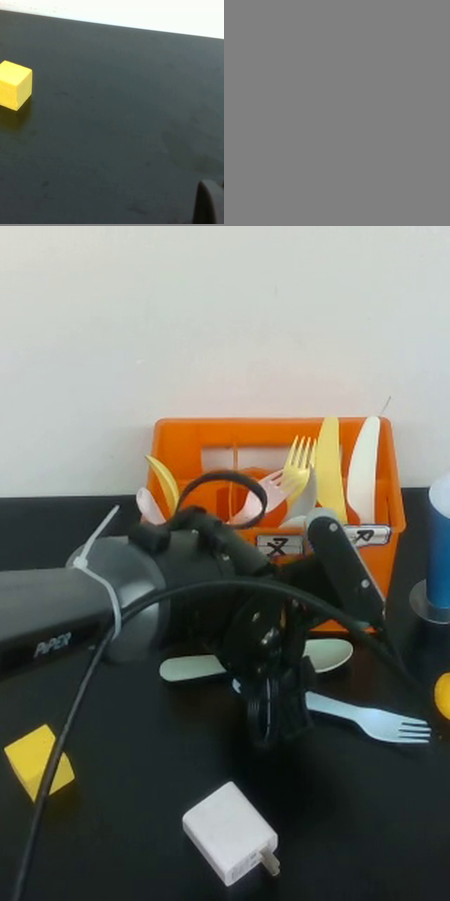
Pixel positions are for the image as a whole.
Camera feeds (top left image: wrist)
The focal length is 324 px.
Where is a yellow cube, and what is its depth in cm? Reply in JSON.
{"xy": [9, 84], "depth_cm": 40.2}
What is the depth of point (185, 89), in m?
0.513
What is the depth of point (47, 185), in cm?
34.4
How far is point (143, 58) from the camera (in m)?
0.565
